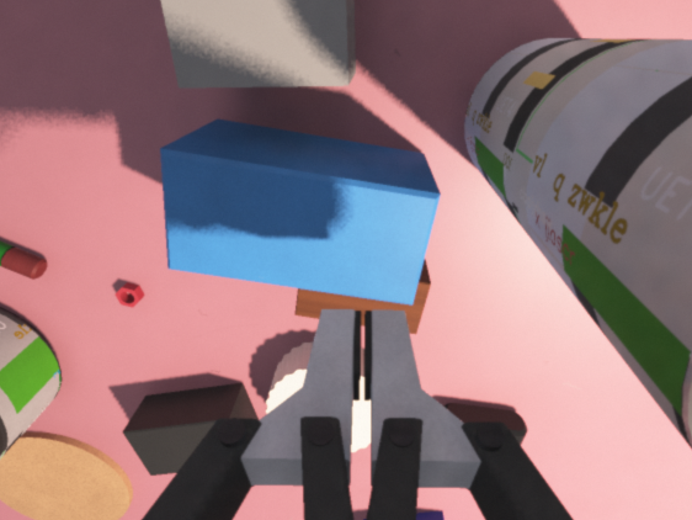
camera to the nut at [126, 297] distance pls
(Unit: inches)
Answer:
Approx. 7.9 inches.
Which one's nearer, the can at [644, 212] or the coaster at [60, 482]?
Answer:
The can.
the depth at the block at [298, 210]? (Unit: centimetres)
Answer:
Approx. 12.2 centimetres.
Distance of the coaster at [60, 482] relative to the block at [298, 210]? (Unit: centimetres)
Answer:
Approx. 26.0 centimetres.
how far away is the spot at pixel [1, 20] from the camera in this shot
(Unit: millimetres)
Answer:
Approx. 150 millimetres.
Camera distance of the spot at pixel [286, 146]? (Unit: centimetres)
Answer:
Approx. 14.0 centimetres.
